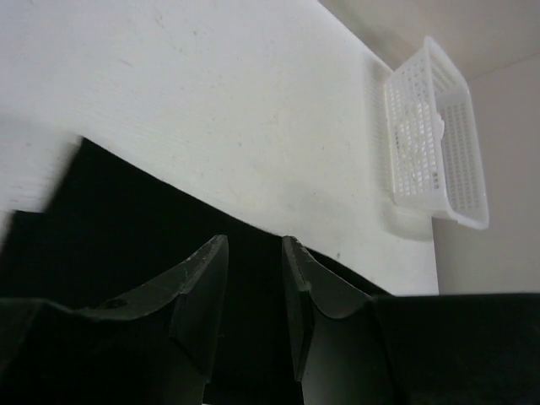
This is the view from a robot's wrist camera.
Question: Should the jaws be shifted right to match up with the black fabric at <115, 227>?
[A] No
[B] Yes
Answer: A

